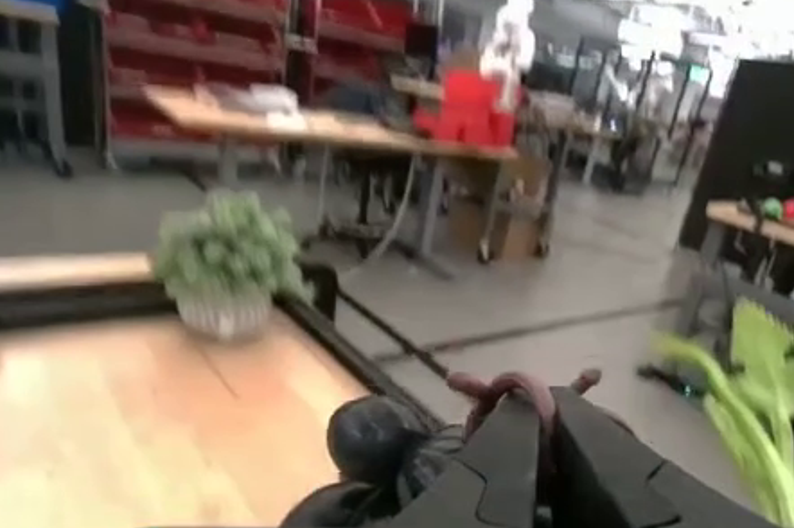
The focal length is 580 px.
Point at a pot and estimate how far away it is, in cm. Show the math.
Location: (223, 316)
Edge pixels: (182, 317), (268, 317)
Size in pixels = 268 - 182 = 86 px
True size: about 8.3 cm
Distance = focal length * true size / size in pixels = 580 * 8.3 / 86 = 56.0 cm
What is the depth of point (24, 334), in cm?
53.6
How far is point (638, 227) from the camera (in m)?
5.130
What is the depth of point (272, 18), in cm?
373.4
